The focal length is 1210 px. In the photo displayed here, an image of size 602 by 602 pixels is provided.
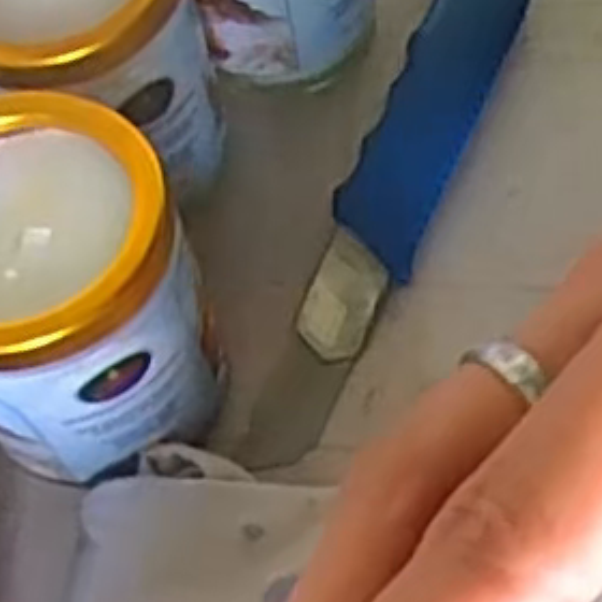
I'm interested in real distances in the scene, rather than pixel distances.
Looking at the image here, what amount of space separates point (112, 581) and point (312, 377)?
7.3 centimetres

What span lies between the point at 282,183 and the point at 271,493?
0.331ft

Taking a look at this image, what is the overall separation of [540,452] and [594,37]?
9.92 inches

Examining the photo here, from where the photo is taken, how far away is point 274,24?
325 millimetres

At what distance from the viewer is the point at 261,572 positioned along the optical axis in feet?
0.892

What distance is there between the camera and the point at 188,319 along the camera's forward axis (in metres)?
0.267

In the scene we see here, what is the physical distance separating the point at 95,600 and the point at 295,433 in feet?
0.211

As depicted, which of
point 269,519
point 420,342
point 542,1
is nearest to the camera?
point 269,519

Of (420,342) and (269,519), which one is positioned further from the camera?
(420,342)

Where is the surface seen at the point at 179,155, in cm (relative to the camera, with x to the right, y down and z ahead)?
(-3.1, -3.8, 31.5)

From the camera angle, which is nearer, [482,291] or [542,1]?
[482,291]

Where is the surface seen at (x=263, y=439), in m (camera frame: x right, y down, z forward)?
(-0.009, 0.034, 0.304)

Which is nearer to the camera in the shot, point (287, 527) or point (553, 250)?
point (287, 527)

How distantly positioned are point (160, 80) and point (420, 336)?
9.2cm

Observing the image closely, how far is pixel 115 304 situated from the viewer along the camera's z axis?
0.244 meters

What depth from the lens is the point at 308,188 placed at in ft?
1.135

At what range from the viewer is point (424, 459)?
0.490ft

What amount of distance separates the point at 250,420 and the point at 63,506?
49 millimetres

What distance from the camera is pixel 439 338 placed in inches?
12.25

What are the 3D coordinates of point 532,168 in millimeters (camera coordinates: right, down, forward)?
(65, -37, 337)

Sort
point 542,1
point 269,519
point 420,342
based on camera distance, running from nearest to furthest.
point 269,519, point 420,342, point 542,1

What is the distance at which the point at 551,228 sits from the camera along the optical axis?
32.8 centimetres

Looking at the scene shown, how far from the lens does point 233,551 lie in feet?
0.893
